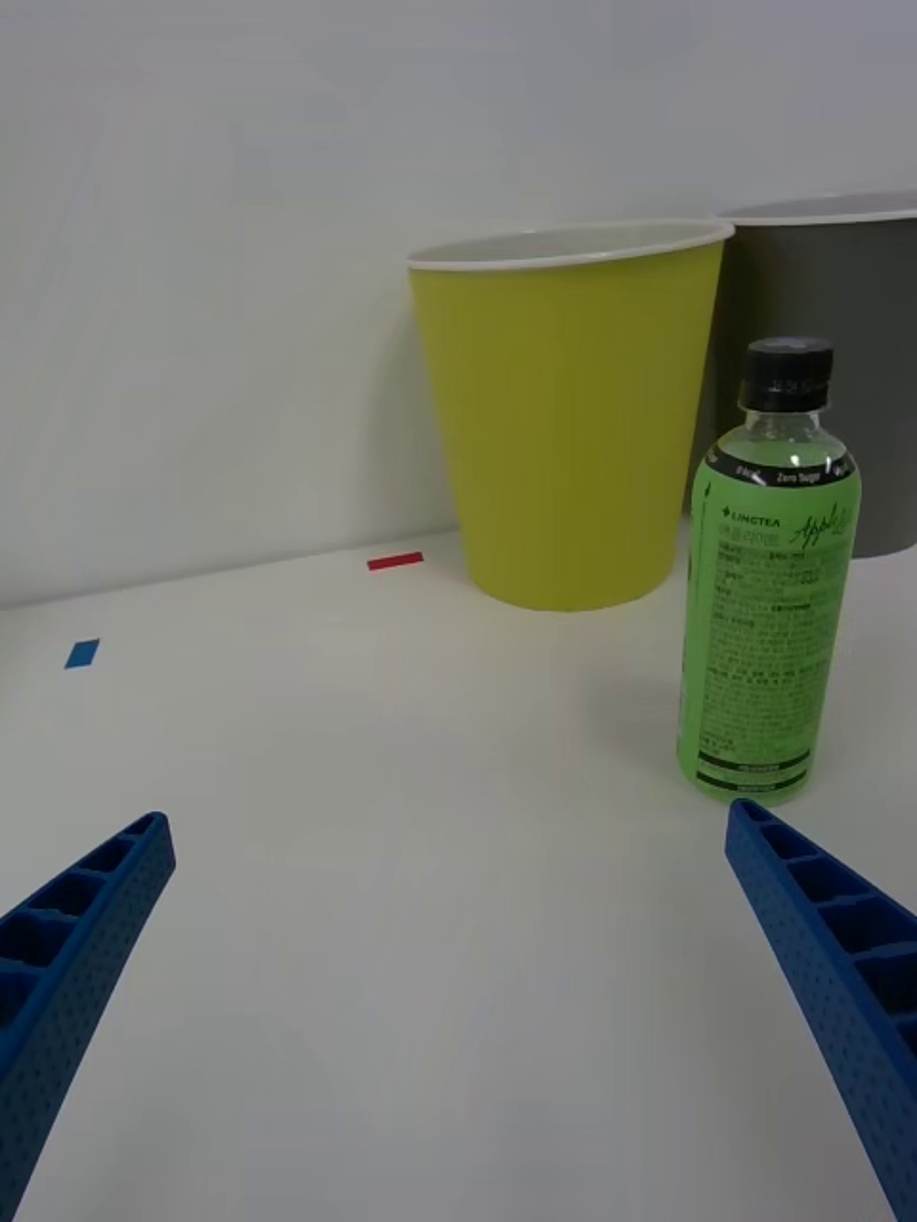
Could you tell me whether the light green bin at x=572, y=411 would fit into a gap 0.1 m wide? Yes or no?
No.
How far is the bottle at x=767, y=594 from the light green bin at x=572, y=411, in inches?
7.6 in
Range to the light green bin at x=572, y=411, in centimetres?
Roughly 44.2 cm from the viewpoint.
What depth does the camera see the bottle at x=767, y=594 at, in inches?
Somewhere near 11.6 in.
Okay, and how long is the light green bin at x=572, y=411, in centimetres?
Approximately 28.2 cm.
